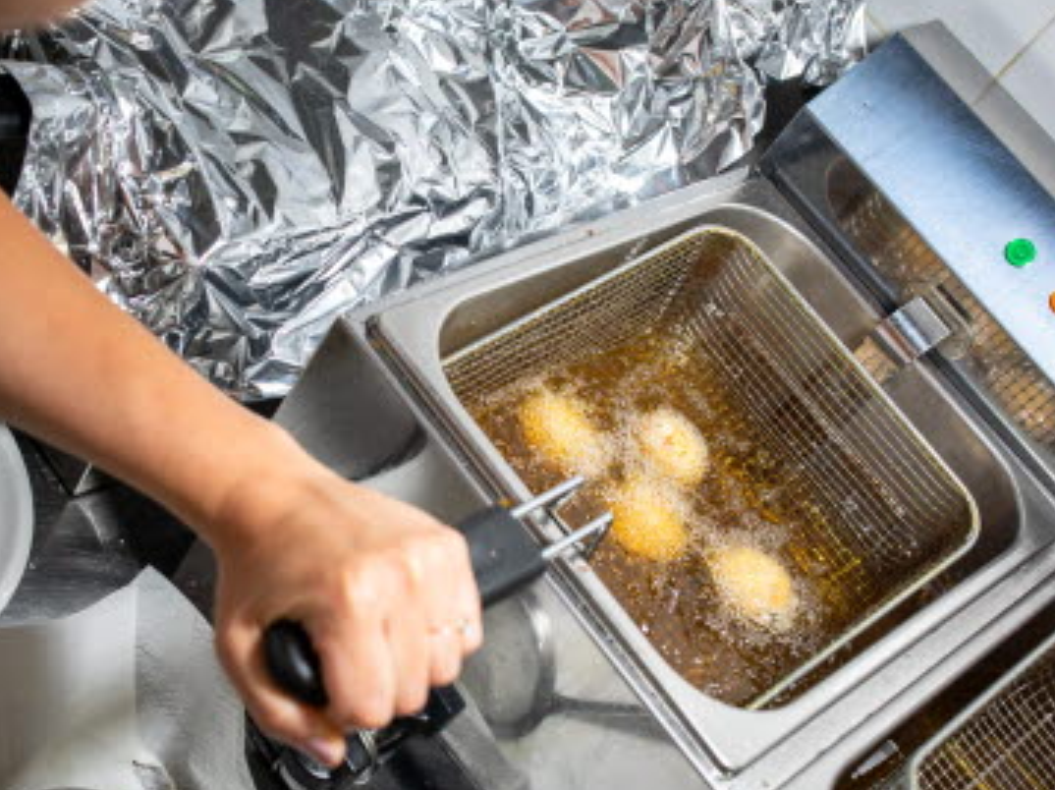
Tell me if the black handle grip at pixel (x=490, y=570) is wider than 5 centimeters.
no
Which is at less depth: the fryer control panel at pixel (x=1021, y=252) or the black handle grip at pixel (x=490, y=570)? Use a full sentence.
Between the fryer control panel at pixel (x=1021, y=252) and the black handle grip at pixel (x=490, y=570), the one closer to the camera is the black handle grip.
